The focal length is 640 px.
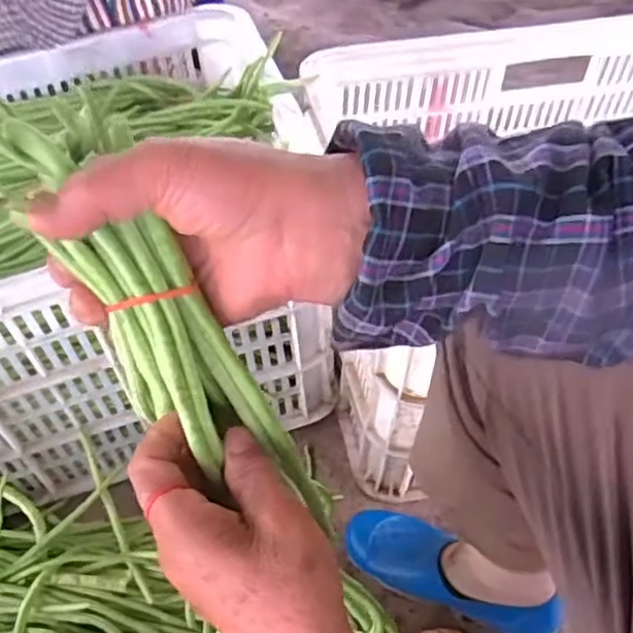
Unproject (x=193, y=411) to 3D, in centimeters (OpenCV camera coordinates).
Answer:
(-5.4, 4.4, 27.4)

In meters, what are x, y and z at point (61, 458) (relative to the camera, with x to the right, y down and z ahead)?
(-0.290, 0.164, 0.692)

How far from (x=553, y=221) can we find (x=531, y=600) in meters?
0.426

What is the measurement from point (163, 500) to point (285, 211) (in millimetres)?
126

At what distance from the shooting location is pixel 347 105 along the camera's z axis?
0.835 metres

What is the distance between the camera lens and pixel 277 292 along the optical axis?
0.922 feet

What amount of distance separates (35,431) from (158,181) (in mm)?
494

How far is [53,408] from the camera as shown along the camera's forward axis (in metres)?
0.638

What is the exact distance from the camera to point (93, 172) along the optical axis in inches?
9.89

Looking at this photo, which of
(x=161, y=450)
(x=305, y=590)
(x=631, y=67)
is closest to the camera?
(x=305, y=590)

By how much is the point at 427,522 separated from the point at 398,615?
10.9 cm

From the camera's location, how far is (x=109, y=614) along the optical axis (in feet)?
1.915

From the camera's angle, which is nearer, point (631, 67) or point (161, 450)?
point (161, 450)

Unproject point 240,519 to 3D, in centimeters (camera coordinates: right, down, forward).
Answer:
(-3.2, 8.6, 25.6)

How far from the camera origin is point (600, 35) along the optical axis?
2.819ft

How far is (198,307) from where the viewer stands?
0.282 meters

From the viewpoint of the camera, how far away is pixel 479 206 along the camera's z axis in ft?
0.926

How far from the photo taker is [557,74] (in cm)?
87.0

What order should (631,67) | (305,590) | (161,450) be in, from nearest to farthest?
(305,590) < (161,450) < (631,67)

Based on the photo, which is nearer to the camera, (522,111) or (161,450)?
(161,450)

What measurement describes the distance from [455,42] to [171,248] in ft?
2.098

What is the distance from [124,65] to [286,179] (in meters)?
0.665
